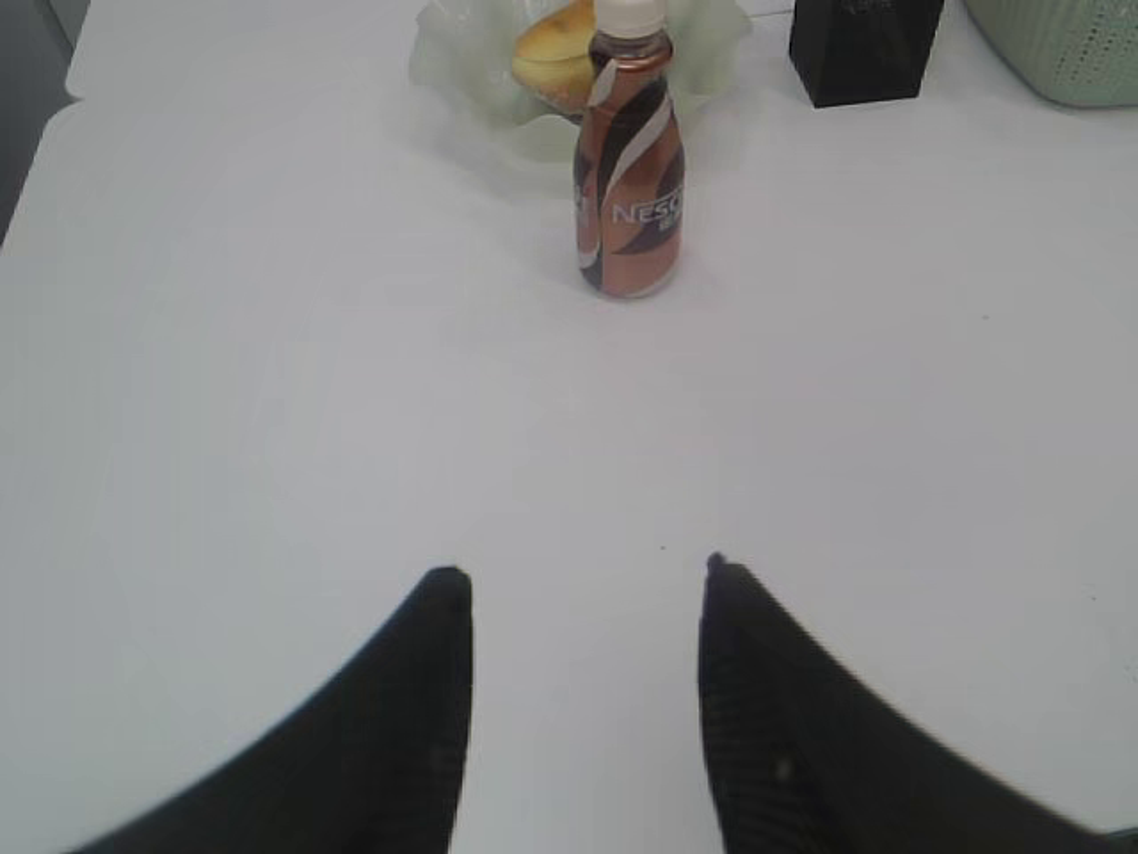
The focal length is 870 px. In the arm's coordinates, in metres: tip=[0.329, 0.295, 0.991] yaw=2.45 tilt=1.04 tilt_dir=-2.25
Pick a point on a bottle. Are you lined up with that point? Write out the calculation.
Bottle: at (630, 150)
Where the gripper would land if lowered straight down: below the picture
Offset right in the picture ≈ 0.022 m
Offset up in the picture ≈ 0.305 m
Picture right, in the arm's axes = (cos(yaw), sin(yaw)) = (cos(2.45), sin(2.45)) = (-0.770, 0.638)
Picture up, in the arm's axes = (-sin(yaw), cos(yaw)) = (-0.638, -0.770)
Move = offset right · picture right + offset up · picture up = 0.022 · (-0.770, 0.638) + 0.305 · (-0.638, -0.770) = (-0.212, -0.221) m
Target = tip + move = (0.329, 0.295) + (-0.212, -0.221) = (0.117, 0.074) m
Distance to move = √((-0.212)² + (-0.221)²) = 0.306 m
Lined up (within 0.02 m)? 0.306 ≥ 0.02, so no
